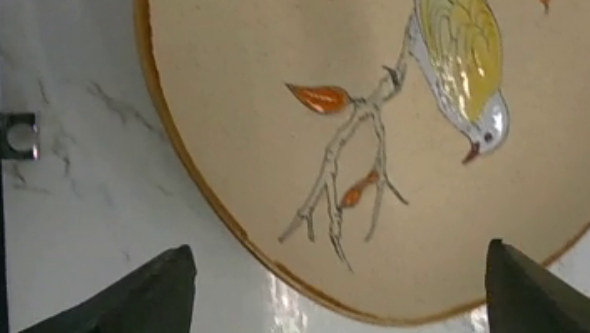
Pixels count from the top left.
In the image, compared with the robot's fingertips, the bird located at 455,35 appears higher.
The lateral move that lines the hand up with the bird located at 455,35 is 4.2 centimetres right.
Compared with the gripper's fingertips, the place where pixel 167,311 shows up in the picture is lower.
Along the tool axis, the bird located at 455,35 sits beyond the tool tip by 10.7 centimetres.
